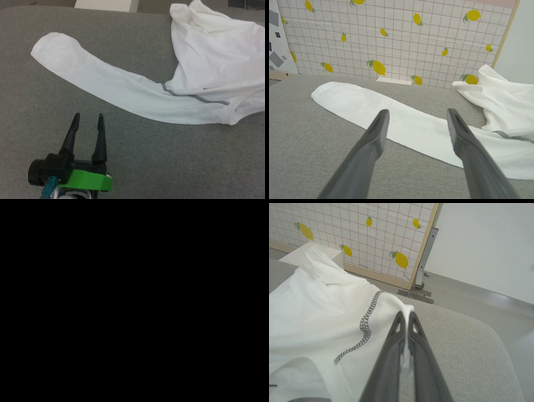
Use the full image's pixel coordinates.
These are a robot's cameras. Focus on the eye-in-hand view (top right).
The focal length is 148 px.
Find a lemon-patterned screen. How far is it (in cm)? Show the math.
Position in the image: (401, 39)
Opposite edges: (288, 44), (500, 44)
Size in the image = 500 - 288 = 212 px
Actual size ≈ 127.4 cm
Depth = focal length * actual size / size in the image = 148 * 127.4 / 212 = 88.9 cm
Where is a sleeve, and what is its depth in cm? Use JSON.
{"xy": [401, 121], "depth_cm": 28.0}
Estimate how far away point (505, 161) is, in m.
0.224
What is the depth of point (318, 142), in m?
0.229
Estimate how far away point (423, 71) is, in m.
0.931
